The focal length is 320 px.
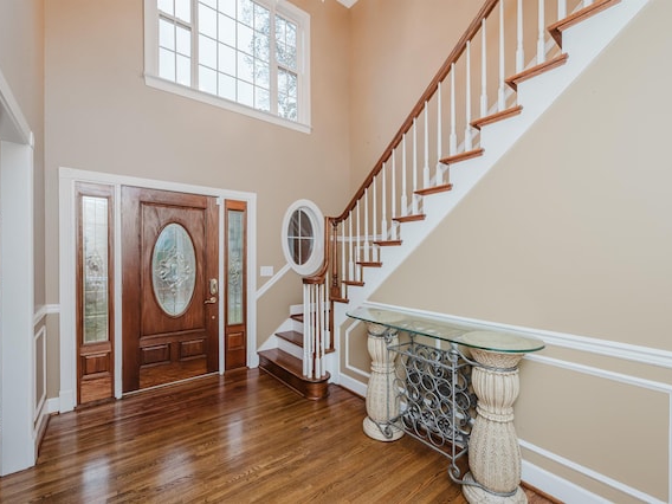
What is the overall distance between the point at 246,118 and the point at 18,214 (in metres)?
2.54

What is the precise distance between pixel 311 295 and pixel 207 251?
4.40 ft

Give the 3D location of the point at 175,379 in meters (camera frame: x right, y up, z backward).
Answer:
(-1.75, -1.40, -3.52)

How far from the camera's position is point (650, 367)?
153cm

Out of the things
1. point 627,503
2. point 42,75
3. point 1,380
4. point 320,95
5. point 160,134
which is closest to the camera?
point 627,503

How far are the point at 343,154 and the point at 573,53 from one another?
3481 mm

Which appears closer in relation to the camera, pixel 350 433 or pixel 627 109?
pixel 627 109

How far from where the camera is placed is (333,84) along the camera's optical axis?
4855 millimetres

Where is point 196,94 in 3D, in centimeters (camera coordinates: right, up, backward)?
(-156, 178, -362)

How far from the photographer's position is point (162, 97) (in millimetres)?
3425

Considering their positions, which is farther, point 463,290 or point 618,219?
point 463,290

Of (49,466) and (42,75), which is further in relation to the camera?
(42,75)

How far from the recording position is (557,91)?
6.02 ft

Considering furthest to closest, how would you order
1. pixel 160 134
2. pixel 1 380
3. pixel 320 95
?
pixel 320 95 > pixel 160 134 > pixel 1 380

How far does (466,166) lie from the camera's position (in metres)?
2.27

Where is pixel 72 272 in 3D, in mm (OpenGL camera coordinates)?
(-2413, -191, -2977)

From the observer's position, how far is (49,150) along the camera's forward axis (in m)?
2.90

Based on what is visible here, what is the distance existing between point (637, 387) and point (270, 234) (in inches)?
145

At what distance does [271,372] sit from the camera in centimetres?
380

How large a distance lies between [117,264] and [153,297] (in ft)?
1.56

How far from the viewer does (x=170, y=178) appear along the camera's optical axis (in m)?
3.48

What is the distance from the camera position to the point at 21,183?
2153 mm

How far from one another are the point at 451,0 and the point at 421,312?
3.56 m
